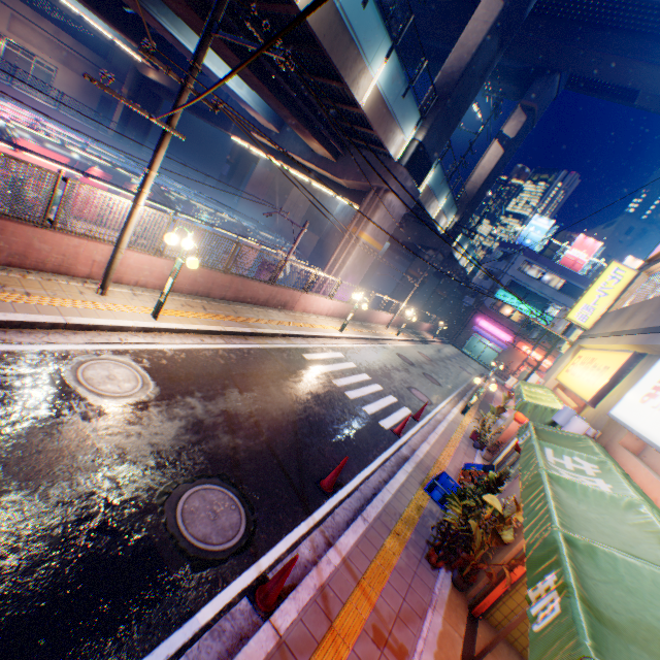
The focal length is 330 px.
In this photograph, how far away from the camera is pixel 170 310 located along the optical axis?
9.20 metres

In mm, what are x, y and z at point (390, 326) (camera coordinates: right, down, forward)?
(5250, -314, 28719)

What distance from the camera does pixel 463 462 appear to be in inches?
424

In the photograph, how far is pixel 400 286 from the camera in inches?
1242

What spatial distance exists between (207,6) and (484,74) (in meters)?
15.7

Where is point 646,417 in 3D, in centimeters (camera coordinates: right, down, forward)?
(421, 116, 439)

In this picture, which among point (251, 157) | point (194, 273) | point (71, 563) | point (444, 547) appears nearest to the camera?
point (71, 563)

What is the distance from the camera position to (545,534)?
241 cm

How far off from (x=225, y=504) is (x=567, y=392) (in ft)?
36.5

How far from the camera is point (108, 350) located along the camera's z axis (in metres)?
6.75

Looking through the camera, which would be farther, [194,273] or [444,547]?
[194,273]

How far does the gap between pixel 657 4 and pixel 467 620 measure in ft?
103

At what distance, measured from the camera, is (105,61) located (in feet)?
126

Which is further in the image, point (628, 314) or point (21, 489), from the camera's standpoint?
point (628, 314)

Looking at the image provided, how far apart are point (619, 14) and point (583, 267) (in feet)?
94.4

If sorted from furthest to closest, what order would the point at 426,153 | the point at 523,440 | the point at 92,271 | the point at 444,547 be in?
the point at 426,153 > the point at 92,271 > the point at 444,547 > the point at 523,440

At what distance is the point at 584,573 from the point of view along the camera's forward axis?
80.9 inches

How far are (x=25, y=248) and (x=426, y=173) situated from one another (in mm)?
20466

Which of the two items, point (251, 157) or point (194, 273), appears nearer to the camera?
point (194, 273)

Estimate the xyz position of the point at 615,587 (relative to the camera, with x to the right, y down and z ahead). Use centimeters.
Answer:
(173, 156, 201)

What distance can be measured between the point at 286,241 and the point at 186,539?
31.0 metres

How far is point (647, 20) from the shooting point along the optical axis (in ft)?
69.9

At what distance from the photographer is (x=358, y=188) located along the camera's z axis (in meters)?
20.8
